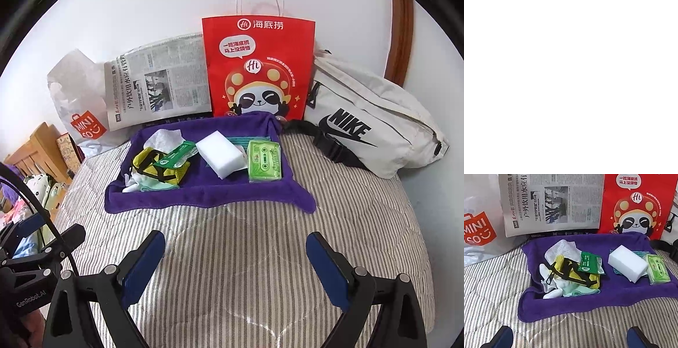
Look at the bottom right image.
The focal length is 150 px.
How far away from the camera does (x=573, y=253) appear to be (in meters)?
0.371

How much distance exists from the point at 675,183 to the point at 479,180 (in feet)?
1.668

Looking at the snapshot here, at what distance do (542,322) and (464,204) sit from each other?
29.6cm

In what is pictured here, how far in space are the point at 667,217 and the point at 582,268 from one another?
0.355 metres

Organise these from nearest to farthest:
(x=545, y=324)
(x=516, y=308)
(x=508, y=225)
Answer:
(x=545, y=324)
(x=516, y=308)
(x=508, y=225)

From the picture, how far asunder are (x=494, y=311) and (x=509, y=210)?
23.8 centimetres

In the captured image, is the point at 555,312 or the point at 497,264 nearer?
the point at 555,312

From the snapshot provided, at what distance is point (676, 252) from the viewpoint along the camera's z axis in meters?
0.412

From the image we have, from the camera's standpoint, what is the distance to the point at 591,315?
0.906 feet

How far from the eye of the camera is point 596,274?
30.7 cm

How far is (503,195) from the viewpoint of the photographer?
0.333 metres

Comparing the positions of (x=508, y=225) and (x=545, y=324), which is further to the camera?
(x=508, y=225)

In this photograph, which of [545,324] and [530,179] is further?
[530,179]

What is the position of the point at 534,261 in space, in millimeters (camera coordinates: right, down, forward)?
(-84, 0, 346)

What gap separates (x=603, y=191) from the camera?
38.3cm

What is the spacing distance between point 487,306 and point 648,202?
502 millimetres

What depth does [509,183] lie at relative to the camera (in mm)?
337

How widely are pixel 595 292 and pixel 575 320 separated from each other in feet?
0.226

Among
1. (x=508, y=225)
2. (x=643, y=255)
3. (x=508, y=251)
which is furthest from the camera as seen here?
(x=508, y=251)

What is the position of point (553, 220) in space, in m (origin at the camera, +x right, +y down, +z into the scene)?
(-0.049, -0.111, 0.412)

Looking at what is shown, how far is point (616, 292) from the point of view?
0.905 ft

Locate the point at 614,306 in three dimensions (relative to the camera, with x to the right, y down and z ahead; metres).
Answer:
(0.089, 0.091, 0.292)

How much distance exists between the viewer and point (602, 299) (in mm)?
275
